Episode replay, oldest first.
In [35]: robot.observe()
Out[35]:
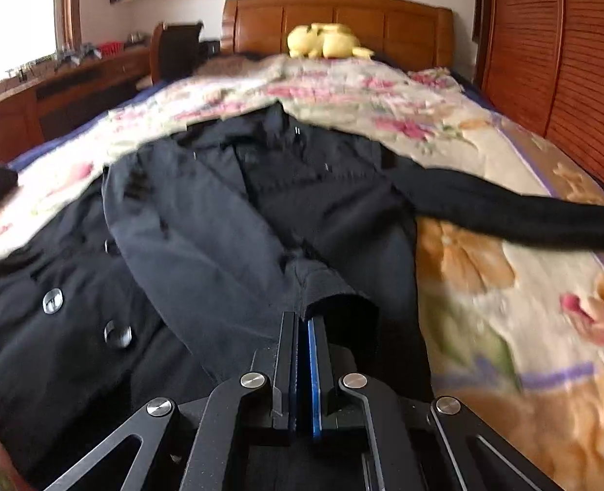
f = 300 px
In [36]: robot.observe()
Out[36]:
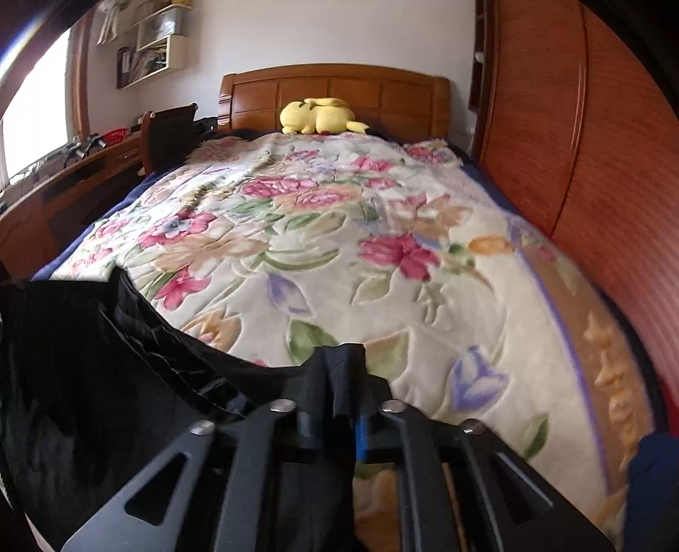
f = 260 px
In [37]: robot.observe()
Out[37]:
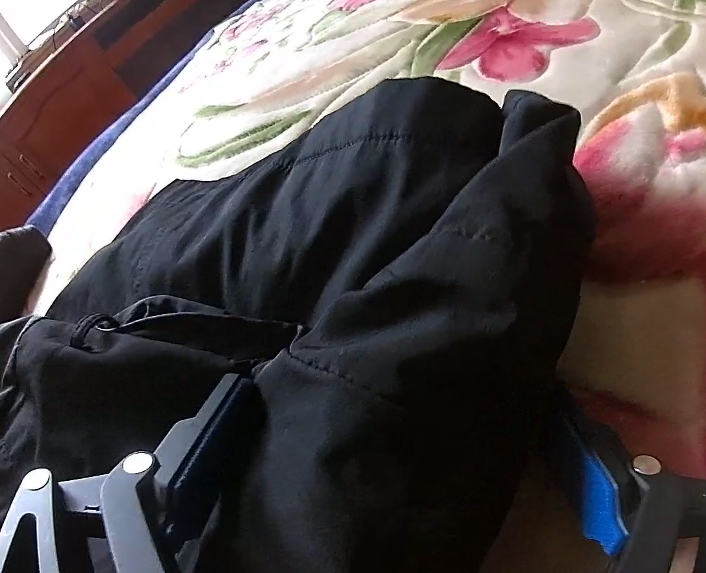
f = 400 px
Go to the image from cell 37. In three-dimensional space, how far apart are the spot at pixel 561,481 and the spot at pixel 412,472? 0.039 m
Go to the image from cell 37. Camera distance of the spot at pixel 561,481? 0.080 m
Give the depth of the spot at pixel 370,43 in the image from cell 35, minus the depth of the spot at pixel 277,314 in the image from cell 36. 1.094 m
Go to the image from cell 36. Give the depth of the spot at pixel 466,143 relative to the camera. 1.293 m
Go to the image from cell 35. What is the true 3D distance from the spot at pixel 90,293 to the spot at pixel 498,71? 1.491 m
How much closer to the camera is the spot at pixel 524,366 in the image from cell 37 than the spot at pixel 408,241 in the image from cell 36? 0.429 m
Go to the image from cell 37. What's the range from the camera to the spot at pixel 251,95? 0.294 m
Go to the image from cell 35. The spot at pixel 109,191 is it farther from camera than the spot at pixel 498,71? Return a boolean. false
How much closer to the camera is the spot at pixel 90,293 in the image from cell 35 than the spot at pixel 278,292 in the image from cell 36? 0.190 m
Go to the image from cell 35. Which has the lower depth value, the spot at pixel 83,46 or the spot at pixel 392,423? the spot at pixel 392,423
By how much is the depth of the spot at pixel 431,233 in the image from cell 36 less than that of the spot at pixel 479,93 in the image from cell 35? 0.596 m
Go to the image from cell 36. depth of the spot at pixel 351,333 0.348 m
